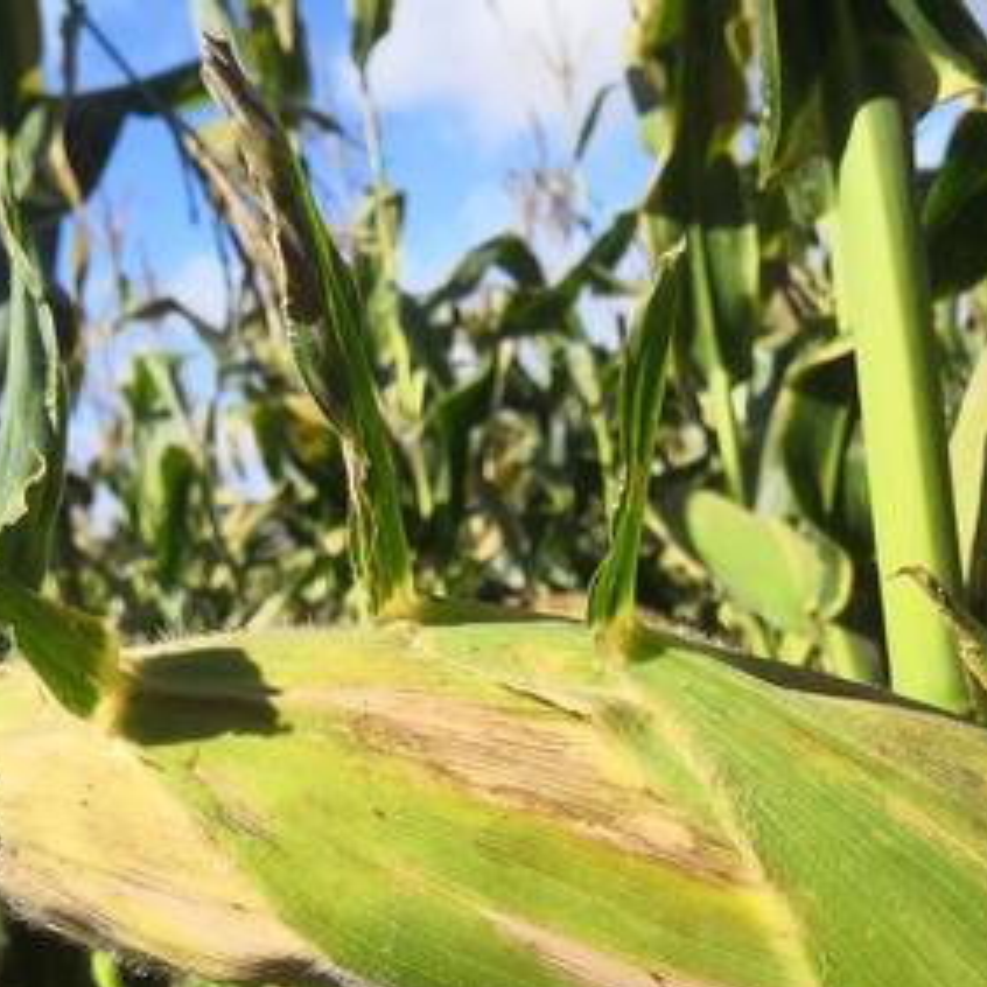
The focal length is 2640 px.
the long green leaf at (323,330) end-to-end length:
10.1 centimeters
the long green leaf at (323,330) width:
1.2 centimeters
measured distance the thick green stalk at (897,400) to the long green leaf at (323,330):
16.5 centimeters
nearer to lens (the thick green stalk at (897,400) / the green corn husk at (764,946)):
the green corn husk
